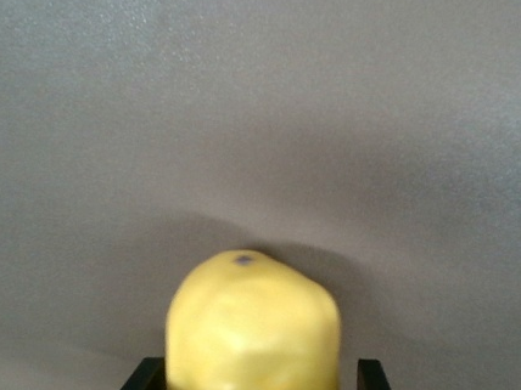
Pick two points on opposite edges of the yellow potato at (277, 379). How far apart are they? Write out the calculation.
Actual size ≈ 5.1 cm
Endpoints: (167, 379), (337, 379)
Size in pixels = 337 - 167 = 170 px
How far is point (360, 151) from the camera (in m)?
0.14
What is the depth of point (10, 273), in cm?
16.3
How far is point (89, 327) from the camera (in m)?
0.17
